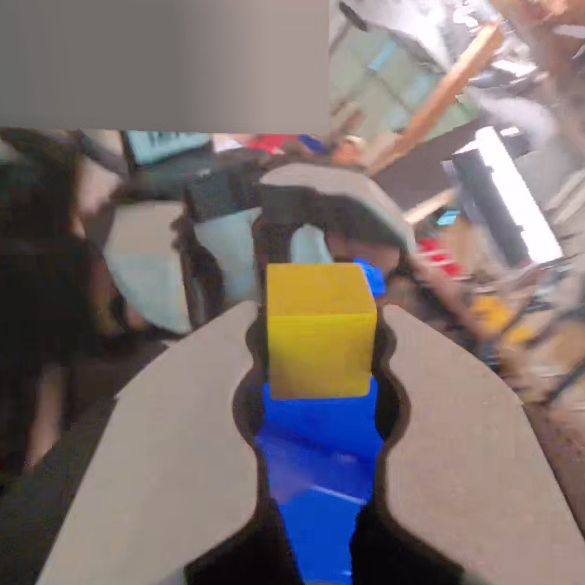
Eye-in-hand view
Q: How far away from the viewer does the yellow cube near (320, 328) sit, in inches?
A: 4.6
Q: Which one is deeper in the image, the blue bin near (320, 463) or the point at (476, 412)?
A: blue bin near (320, 463)
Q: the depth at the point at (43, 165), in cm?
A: 97.7
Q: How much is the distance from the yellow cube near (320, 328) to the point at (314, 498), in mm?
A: 248
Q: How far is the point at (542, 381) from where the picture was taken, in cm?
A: 216.0
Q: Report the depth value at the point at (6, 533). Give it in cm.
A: 7.0
